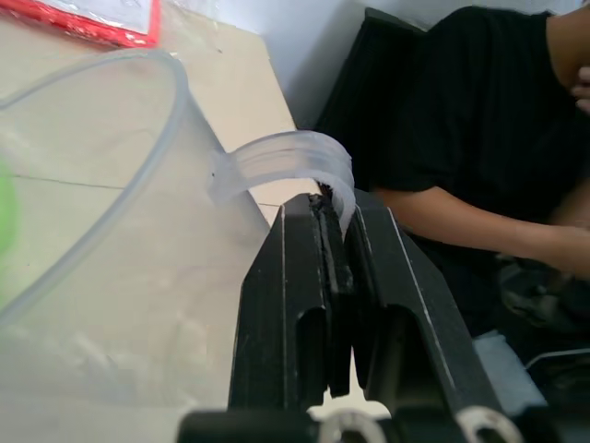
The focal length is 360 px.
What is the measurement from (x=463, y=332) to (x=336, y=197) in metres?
0.035

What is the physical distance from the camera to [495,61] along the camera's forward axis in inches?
22.53

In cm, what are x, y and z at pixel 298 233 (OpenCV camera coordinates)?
(0.1, 0.3, 6.9)

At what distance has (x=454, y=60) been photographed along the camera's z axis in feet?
1.928

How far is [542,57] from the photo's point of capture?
58.4 centimetres

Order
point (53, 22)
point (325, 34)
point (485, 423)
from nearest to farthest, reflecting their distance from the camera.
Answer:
point (485, 423) < point (53, 22) < point (325, 34)

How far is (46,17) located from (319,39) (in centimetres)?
49.4

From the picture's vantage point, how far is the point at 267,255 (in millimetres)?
65

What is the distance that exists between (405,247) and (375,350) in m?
0.019

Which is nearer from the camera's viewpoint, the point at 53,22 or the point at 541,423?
the point at 541,423

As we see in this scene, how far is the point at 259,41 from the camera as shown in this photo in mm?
686

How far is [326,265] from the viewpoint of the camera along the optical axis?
0.210 feet

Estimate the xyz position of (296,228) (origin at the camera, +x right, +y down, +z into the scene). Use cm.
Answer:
(0.0, 0.2, 7.0)

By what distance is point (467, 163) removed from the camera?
63.0 cm

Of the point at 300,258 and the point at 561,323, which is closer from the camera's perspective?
the point at 300,258

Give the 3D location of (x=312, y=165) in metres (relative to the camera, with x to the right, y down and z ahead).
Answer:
(0.004, -0.011, 0.078)

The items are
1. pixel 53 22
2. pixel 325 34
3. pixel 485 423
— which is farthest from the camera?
pixel 325 34

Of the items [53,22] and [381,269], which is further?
[53,22]

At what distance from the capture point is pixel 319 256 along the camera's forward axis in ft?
0.212

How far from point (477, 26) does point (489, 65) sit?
0.236 feet

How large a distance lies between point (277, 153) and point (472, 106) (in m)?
0.613

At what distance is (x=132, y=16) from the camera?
451 mm

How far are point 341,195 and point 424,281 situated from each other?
2.5 centimetres
